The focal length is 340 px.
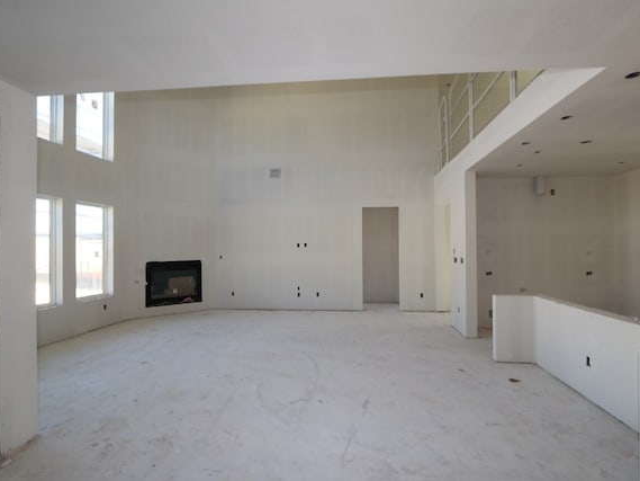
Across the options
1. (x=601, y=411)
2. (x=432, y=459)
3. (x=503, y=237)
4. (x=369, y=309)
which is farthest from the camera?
(x=369, y=309)

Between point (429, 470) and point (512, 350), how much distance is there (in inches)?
107

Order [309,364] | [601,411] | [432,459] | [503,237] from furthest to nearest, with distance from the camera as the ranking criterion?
[503,237] > [309,364] > [601,411] > [432,459]

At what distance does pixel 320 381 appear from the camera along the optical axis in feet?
12.7

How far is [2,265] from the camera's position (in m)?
2.56

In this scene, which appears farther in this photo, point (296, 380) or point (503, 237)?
point (503, 237)

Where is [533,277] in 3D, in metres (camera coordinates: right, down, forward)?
(4.04, 0.70, 6.28)

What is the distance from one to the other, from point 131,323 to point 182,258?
174 cm

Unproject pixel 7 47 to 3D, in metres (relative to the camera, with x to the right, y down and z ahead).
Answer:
(-1.85, -1.14, 2.12)

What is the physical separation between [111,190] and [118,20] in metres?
5.87

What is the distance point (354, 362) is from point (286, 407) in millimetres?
1481

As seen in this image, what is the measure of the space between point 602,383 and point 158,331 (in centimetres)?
641

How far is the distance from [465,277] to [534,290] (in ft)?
6.02

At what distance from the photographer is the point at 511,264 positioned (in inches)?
250

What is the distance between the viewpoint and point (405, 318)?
7.14 m

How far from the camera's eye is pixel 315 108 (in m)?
8.34

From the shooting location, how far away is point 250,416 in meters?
3.10

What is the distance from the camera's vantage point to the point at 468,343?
5.30 meters

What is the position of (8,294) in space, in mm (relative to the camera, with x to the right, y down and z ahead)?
(-2249, 391, 2585)

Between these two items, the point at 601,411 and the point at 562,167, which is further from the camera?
the point at 562,167

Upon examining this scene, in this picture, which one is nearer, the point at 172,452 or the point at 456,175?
the point at 172,452

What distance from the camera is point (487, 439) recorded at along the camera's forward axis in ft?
8.59

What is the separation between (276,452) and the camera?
100.0 inches
